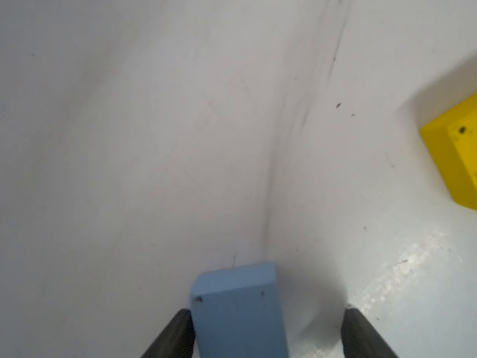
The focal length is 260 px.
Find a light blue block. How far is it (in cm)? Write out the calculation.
Pixel: (235, 300)
Endpoints: (199, 351), (285, 338)
Span in pixels = sqrt((285 - 199)^2 + (351 - 338)^2) = 87 px
Real span ≈ 2.7 cm
Depth = focal length * real span / span in pixels = 260 * 2.7 / 87 = 8.1 cm
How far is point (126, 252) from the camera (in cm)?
9.6
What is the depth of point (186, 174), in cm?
9.3
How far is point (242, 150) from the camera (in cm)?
9.1
